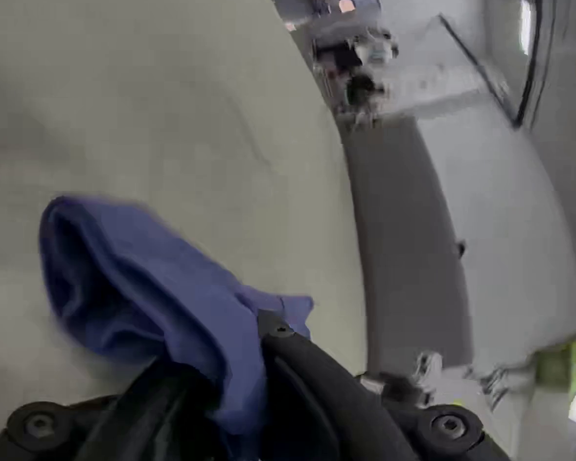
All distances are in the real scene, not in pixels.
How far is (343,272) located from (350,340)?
0.247 meters

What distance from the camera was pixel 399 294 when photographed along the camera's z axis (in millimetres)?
1238

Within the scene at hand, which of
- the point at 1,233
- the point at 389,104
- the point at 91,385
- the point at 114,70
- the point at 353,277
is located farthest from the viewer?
the point at 389,104

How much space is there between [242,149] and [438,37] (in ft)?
28.787

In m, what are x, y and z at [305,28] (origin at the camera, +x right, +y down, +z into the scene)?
(0.562, -4.564, 5.267)

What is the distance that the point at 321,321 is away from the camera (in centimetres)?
70.8

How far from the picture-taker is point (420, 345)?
1.106 metres

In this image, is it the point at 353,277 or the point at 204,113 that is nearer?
the point at 204,113

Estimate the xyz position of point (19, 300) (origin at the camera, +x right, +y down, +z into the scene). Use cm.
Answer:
(-19.1, 6.2, 13.6)

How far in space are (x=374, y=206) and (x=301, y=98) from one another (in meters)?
0.725

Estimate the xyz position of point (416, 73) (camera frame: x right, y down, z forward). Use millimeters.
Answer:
(4133, -4577, 7138)

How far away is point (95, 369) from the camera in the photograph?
7.29 inches

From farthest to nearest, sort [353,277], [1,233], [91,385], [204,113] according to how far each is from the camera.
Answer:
[353,277]
[204,113]
[91,385]
[1,233]

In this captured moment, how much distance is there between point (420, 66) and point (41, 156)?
9392 mm

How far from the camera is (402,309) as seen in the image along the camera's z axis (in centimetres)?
120.8

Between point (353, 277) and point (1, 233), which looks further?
point (353, 277)

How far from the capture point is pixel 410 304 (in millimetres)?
1196

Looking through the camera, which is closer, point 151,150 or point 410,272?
point 151,150

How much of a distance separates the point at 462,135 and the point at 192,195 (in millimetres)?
8653

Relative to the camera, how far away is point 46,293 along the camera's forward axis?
0.520 feet

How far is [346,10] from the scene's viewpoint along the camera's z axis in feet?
18.782

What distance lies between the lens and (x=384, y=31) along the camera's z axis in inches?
210.51

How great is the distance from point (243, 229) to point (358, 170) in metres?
1.285
